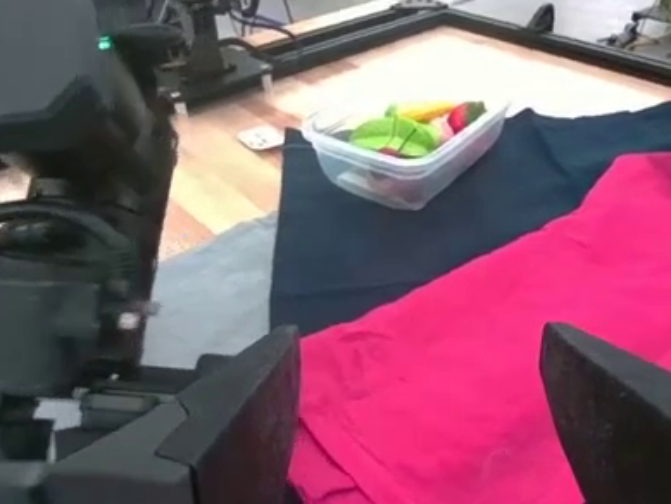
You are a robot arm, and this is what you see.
Question: For the spot at pixel x=121, y=321 and the spot at pixel x=383, y=182, whose distance to the camera is larger?
Answer: the spot at pixel x=383, y=182

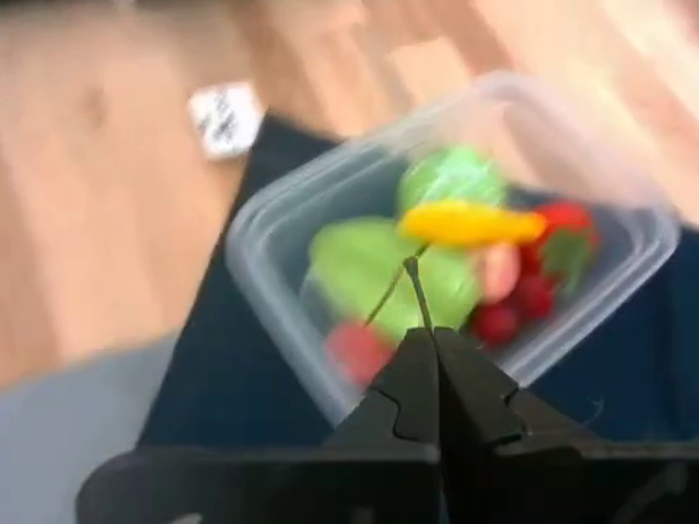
Question: For the spot at pixel x=174, y=360 and the spot at pixel x=376, y=409, whose distance to the camera is larger?
Answer: the spot at pixel x=174, y=360

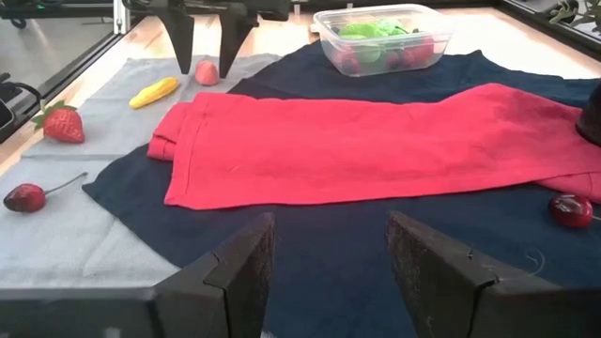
Question: For the spot at pixel x=527, y=67 and the spot at pixel x=26, y=192, whose distance to the camera is larger?
Answer: the spot at pixel x=527, y=67

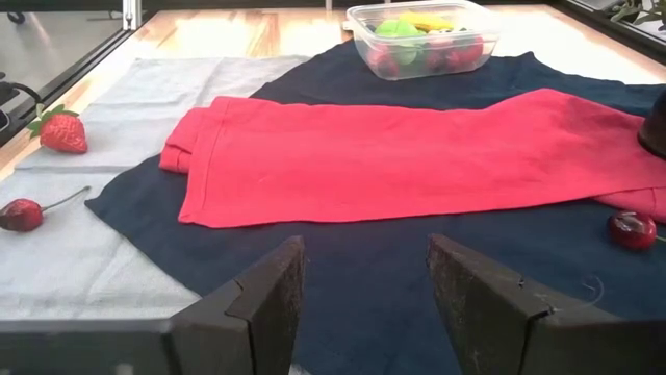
Question: For the spot at pixel x=338, y=289 and the spot at pixel x=302, y=61, whose distance to the camera is larger?
Answer: the spot at pixel x=302, y=61

